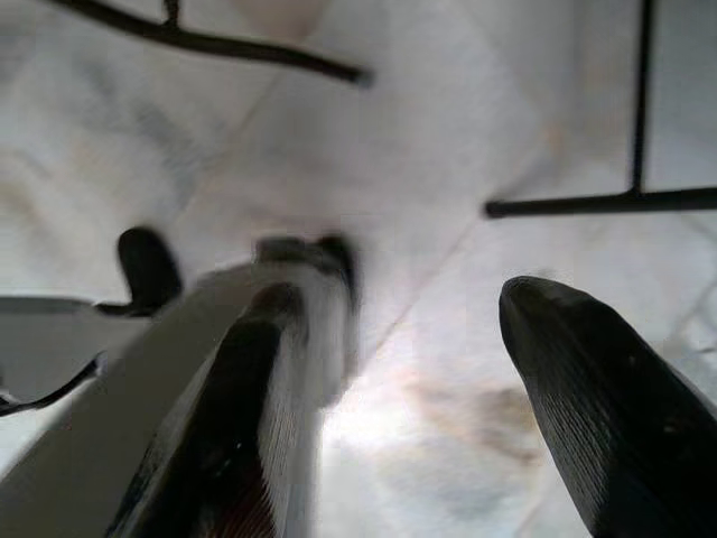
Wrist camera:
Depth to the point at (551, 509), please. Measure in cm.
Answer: Around 66.0 cm.
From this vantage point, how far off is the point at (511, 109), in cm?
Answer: Around 60.9 cm.
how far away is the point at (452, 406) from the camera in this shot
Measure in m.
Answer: Around 0.646 m.
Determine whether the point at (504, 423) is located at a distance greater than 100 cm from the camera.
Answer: No.
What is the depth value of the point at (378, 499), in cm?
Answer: Around 66.1 cm.
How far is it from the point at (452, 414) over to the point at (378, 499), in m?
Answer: Around 0.167 m.
